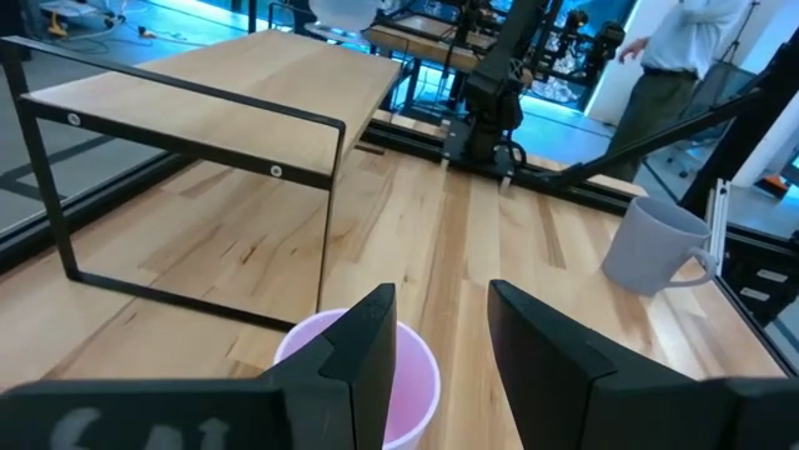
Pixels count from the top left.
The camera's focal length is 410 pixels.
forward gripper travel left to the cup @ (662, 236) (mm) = 331
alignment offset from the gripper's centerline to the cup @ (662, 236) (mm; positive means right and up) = [+283, -109]
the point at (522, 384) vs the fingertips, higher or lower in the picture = lower
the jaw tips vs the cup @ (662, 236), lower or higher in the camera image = lower
